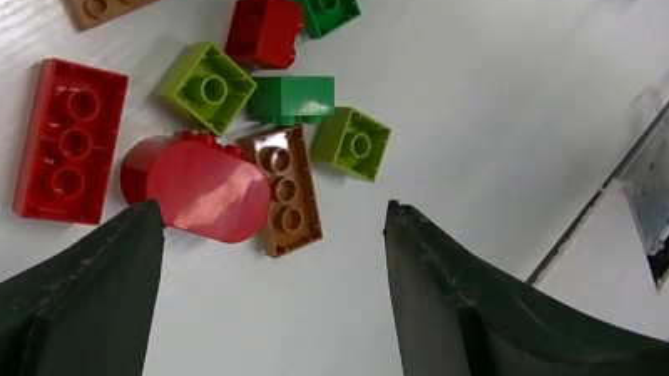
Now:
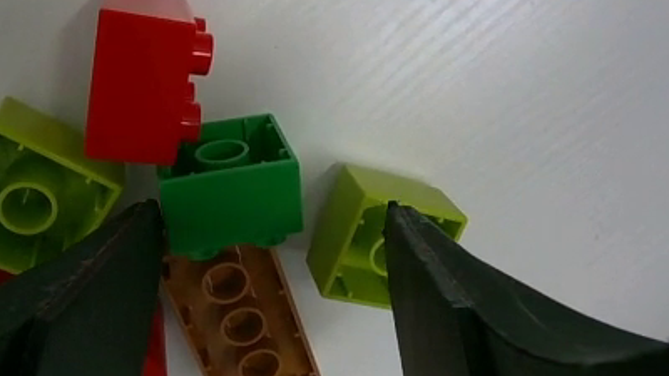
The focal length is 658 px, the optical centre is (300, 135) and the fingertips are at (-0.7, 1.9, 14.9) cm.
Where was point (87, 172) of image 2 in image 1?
[244, 74]
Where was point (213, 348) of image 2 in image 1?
[272, 201]
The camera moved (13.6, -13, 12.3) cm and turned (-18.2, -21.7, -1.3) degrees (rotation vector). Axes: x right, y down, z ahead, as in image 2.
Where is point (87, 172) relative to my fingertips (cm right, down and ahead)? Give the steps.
Same point in image 1: (244, 74)
Lens distortion: small
With the camera's turn undone = (244, 74) rotated by (18.2, 21.7, 1.3) degrees = (512, -160)
Shift in x = 512 - 87 = 425 px
Pixels from centre = 512 - 300 = 212 px
Depth = (focal length × move right - pixels from centre × move ahead) / shift = (658 × 13.6 - 212 × 12.3) / 425 = (8948.8 - 2607.6) / 425 = 6341.2 / 425 = 14.9 cm
Right of the camera = (x - centre x) × depth / focal length = (87 - 300) × 14.9 / 658 = -4.8 cm
Down from the camera = (y - centre y) × depth / focal length = (172 - 135) × 14.9 / 658 = 0.8 cm
From the fingertips = (right, down, depth) - fingertips = (-4.8, 0.8, 14.9) - (-0.7, 1.9, 14.9) = (-4.1, -1.1, 0.0) cm
If I closed now, would that point be between the fingertips? maybe
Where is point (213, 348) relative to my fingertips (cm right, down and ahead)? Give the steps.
Same point in image 1: (272, 201)
Lens distortion: small
With the camera's turn undone = (272, 201) rotated by (18.2, 21.7, 1.3) degrees = (535, -13)
Shift in y = -13 - 348 = -361 px
Pixels from centre = -13 - 135 = -148 px
Depth = (focal length × move down - pixels from centre × move ahead) / shift = (658 × (-13) - (-148) × 12.3) / (-361) = (-8554 - (-1820.4)) / (-361) = -6733.6 / (-361) = 18.7 cm
Right of the camera = (x - centre x) × depth / focal length = (213 - 300) × 18.7 / 658 = -2.5 cm
Down from the camera = (y - centre y) × depth / focal length = (348 - 135) × 18.7 / 658 = 6.1 cm
From the fingertips = (right, down, depth) - fingertips = (-2.5, 6.1, 18.7) - (-0.7, 1.9, 14.9) = (-1.8, 4.2, 3.8) cm
If I closed now, would that point be between the fingertips? no
